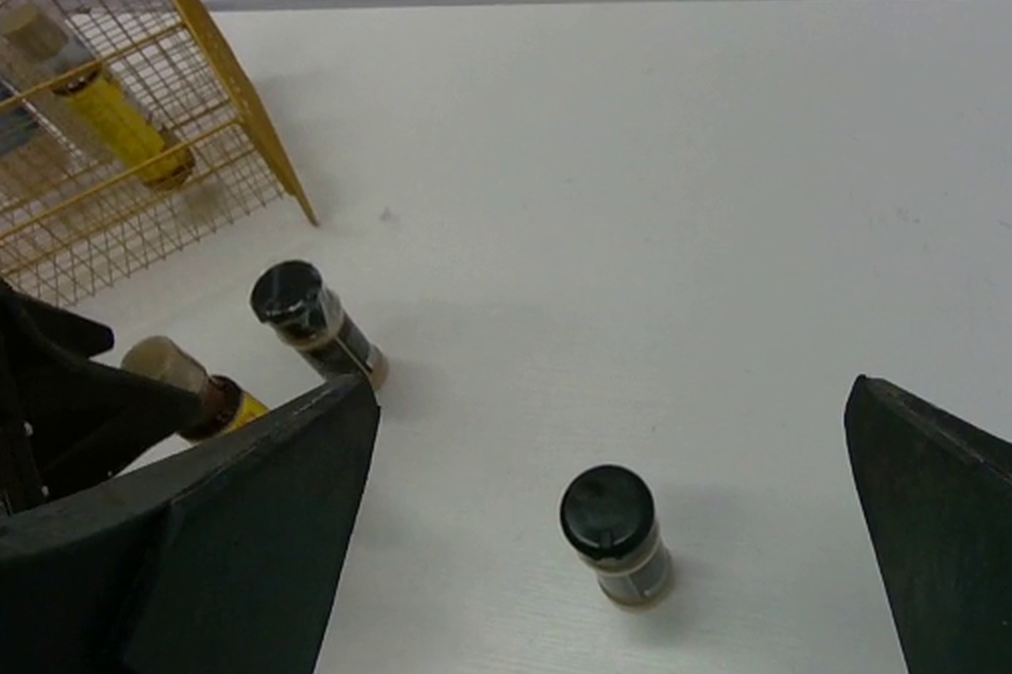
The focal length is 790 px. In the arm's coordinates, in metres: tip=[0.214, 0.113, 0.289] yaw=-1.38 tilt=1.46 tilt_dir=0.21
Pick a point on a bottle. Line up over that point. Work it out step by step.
Bottle: at (227, 407)
Going straight down, the gripper lands at: (703, 659)
Offset right in the image ≈ -0.223 m
Offset up in the image ≈ 0.102 m
Image right, in the arm's axes = (cos(yaw), sin(yaw)) = (cos(-1.38), sin(-1.38)) = (0.190, -0.982)
Image up, in the arm's axes = (-sin(yaw), cos(yaw)) = (0.982, 0.190)
Move = offset right × image right + offset up × image up = -0.223 × (0.190, -0.982) + 0.102 × (0.982, 0.190) = (0.058, 0.238) m
New position = tip + move = (0.214, 0.113) + (0.058, 0.238) = (0.272, 0.351) m
Distance to move = √(0.058² + 0.238²) = 0.245 m
Already lined up (within 0.02 m)? 0.245 ≥ 0.02, so no
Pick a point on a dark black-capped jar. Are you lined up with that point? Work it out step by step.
Dark black-capped jar: at (295, 301)
Going straight down, the gripper lands at: (703, 659)
Offset right in the image ≈ -0.205 m
Offset up in the image ≈ 0.167 m
Image right, in the arm's axes = (cos(yaw), sin(yaw)) = (cos(-1.38), sin(-1.38)) = (0.190, -0.982)
Image up, in the arm's axes = (-sin(yaw), cos(yaw)) = (0.982, 0.190)
Move = offset right × image right + offset up × image up = -0.205 × (0.190, -0.982) + 0.167 × (0.982, 0.190) = (0.125, 0.233) m
New position = tip + move = (0.214, 0.113) + (0.125, 0.233) = (0.339, 0.346) m
Distance to move = √(0.125² + 0.233²) = 0.264 m
Lined up (within 0.02 m)? 0.264 ≥ 0.02, so no
